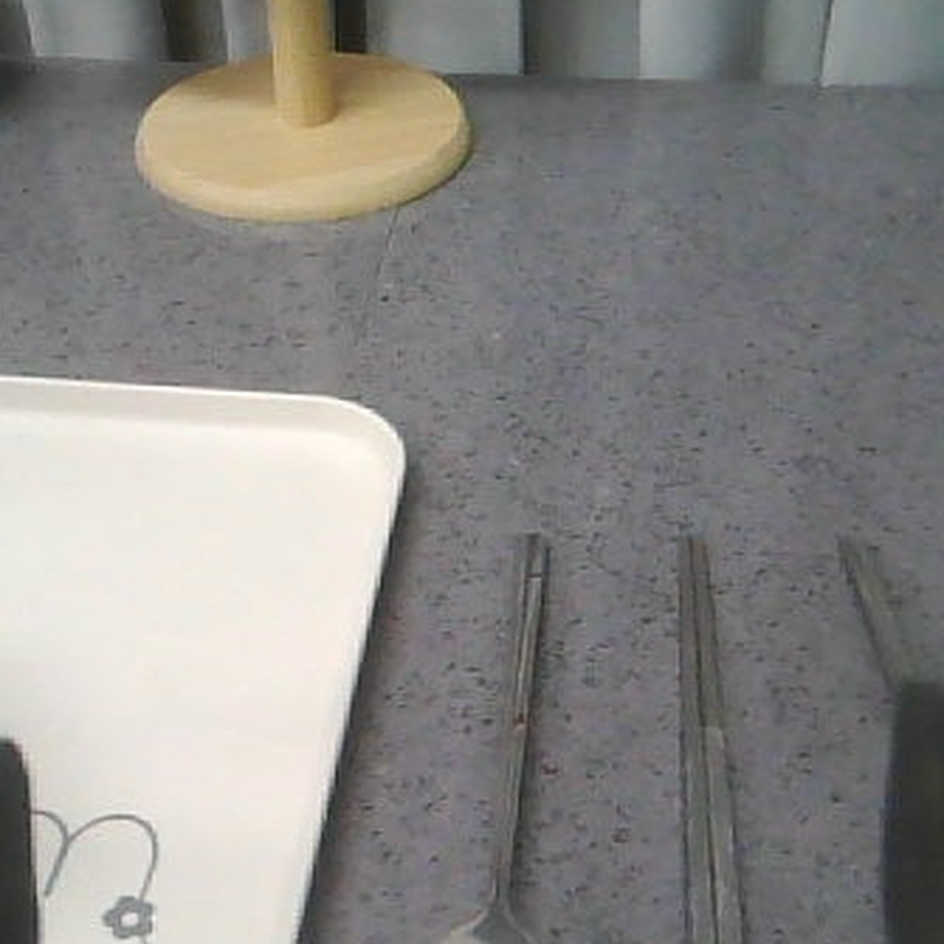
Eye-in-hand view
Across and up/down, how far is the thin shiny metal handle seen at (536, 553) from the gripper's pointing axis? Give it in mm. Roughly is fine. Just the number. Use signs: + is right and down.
(23, 101)
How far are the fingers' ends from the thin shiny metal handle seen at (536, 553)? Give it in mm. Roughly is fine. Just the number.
293
